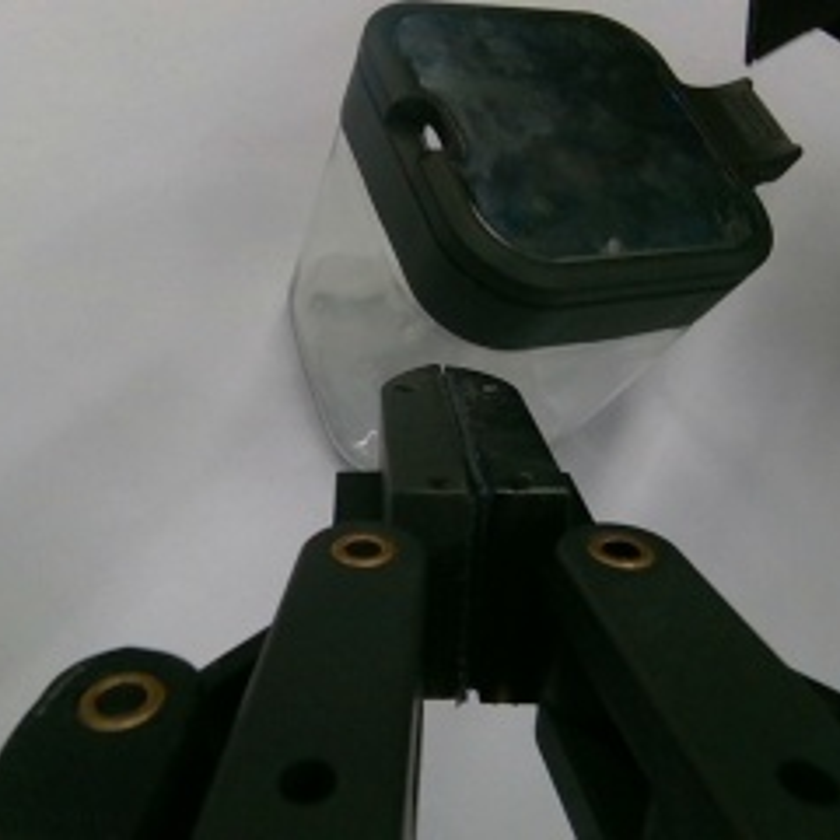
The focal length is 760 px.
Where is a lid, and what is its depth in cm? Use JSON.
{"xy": [561, 169], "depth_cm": 13.8}
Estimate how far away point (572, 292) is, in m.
0.13
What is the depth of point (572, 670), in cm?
7.5
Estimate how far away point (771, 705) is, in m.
0.05
